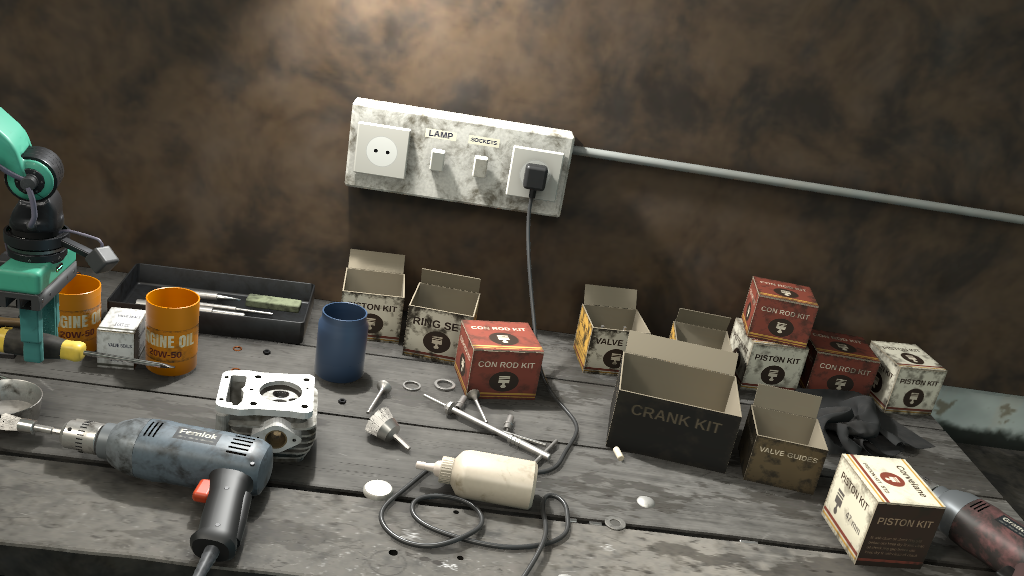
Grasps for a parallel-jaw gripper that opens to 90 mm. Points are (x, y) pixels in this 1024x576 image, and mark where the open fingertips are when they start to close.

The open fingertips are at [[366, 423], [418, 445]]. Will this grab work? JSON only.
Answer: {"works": true}

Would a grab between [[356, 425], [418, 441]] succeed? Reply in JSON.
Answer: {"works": true}

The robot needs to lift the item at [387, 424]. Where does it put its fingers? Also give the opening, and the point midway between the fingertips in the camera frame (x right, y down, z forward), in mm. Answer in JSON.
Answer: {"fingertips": [[352, 430], [412, 436]], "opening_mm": 81, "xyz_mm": [-176, 198, 1255]}

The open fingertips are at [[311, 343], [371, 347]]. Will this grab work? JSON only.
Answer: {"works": false, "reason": "misses"}

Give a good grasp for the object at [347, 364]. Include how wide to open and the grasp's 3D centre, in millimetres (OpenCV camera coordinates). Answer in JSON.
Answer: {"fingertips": [[313, 332], [371, 337]], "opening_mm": 86, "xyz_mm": [-251, 70, 1364]}

